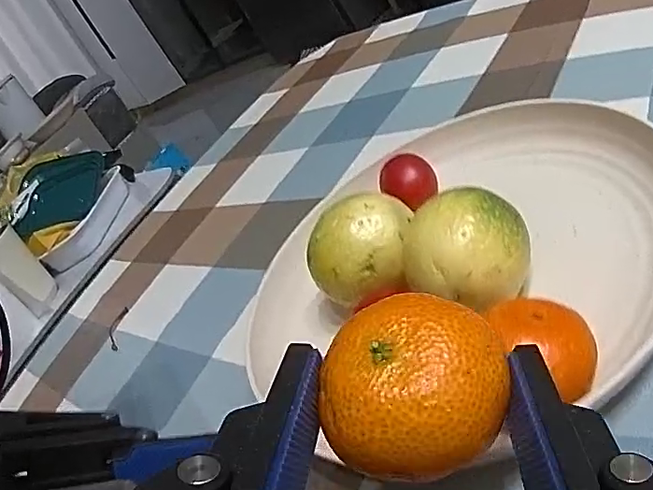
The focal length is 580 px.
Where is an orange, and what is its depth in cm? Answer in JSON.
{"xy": [413, 385], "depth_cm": 10.6}
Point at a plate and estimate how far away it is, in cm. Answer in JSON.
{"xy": [605, 192], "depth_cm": 24.0}
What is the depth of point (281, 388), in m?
0.10
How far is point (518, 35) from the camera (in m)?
0.43
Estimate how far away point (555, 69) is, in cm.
35.9
